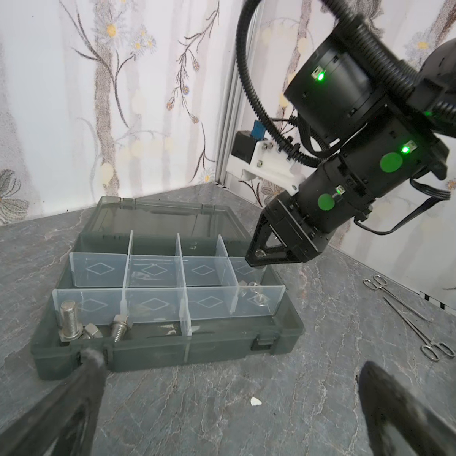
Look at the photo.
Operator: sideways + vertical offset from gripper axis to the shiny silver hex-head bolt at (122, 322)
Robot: left by 124 mm and down by 141 mm
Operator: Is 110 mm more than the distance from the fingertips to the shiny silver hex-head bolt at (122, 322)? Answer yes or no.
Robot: no
